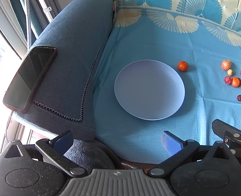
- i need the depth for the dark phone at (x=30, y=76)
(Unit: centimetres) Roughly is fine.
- About 23 cm
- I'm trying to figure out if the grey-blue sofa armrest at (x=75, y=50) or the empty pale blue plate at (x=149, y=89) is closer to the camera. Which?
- The grey-blue sofa armrest
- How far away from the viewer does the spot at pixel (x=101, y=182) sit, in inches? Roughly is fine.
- About 2 in
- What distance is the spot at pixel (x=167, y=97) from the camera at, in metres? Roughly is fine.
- About 0.36 m
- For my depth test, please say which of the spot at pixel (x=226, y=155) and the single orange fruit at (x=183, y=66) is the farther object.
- The single orange fruit at (x=183, y=66)
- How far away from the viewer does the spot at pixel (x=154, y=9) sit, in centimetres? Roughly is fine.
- About 55 cm
